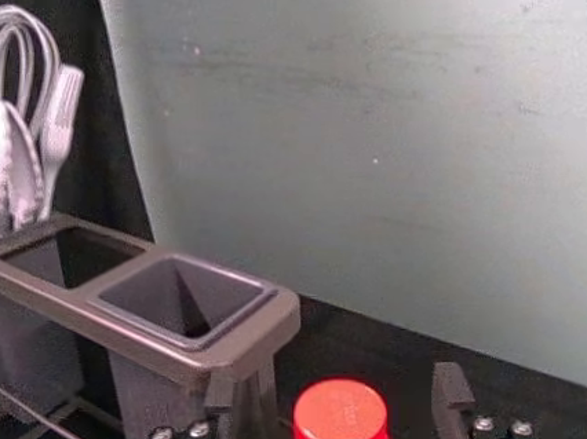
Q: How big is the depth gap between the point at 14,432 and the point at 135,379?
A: 6 inches, approximately.
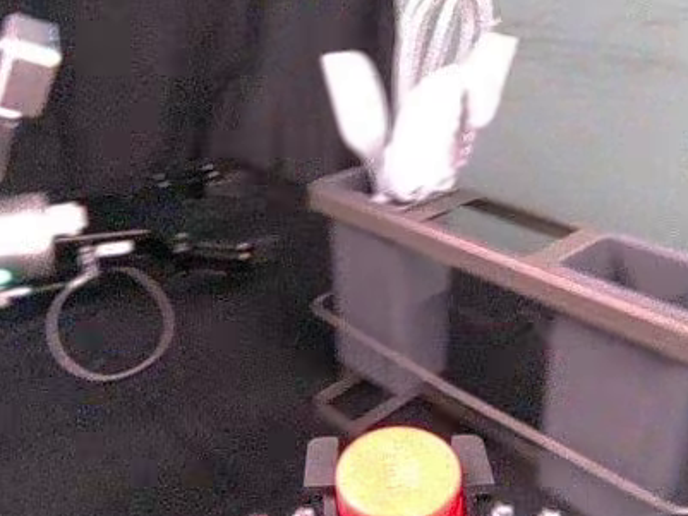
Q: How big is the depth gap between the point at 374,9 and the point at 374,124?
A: 22 inches, approximately.
